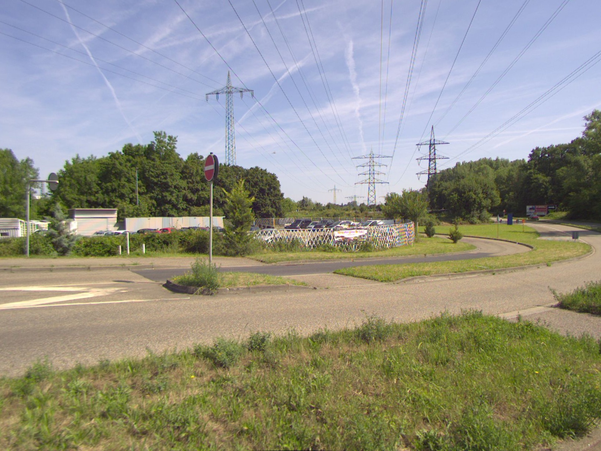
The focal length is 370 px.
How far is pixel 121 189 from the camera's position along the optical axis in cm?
7003

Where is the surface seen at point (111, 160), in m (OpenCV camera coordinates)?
(-36.99, -12.17, 72.05)

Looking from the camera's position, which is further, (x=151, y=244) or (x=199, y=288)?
(x=151, y=244)

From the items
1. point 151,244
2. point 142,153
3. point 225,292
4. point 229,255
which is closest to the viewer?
point 225,292

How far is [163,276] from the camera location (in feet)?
33.3

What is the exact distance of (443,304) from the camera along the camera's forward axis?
7.22 meters

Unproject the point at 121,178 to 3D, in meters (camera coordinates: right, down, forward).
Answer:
(-34.45, -8.64, 70.84)

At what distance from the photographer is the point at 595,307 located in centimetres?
691

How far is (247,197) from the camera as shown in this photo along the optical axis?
1961cm

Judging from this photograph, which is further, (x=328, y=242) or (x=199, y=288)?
(x=328, y=242)

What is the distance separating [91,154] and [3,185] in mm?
40453

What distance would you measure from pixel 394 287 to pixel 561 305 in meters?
3.54

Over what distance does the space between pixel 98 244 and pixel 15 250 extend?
505cm

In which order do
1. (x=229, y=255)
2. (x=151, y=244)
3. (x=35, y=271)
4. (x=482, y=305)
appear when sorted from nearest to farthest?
1. (x=482, y=305)
2. (x=35, y=271)
3. (x=229, y=255)
4. (x=151, y=244)

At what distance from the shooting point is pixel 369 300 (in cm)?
755

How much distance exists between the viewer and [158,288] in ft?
26.3

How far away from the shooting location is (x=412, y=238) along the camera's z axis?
3382 centimetres

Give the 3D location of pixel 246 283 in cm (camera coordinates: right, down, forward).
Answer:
(-122, 126, 834)

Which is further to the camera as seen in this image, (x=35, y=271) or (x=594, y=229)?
(x=594, y=229)

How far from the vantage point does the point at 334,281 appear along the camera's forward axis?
1037 cm

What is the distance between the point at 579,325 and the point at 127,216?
54001 millimetres

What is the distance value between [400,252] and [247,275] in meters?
15.2

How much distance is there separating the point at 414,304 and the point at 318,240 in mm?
18024
